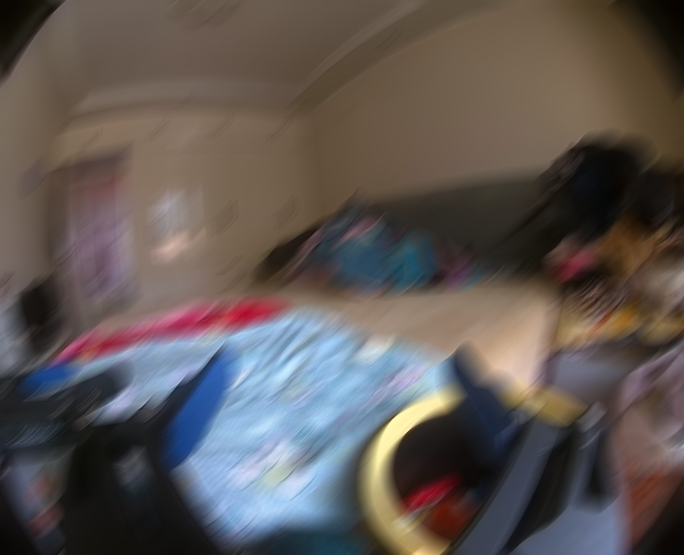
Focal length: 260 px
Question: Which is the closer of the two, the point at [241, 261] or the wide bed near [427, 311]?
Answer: The wide bed near [427, 311].

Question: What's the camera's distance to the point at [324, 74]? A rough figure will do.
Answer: About 221 centimeters.

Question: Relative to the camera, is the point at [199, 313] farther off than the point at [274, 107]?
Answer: No.

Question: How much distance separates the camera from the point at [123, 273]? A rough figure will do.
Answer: About 261 centimeters.

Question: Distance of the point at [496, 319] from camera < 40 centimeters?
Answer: No.

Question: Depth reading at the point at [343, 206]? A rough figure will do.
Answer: About 269 centimeters.

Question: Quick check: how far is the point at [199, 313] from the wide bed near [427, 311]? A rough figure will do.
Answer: About 86 centimeters.

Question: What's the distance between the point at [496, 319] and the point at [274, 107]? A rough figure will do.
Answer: About 344 centimeters.

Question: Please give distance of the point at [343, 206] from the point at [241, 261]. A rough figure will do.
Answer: About 131 centimeters.

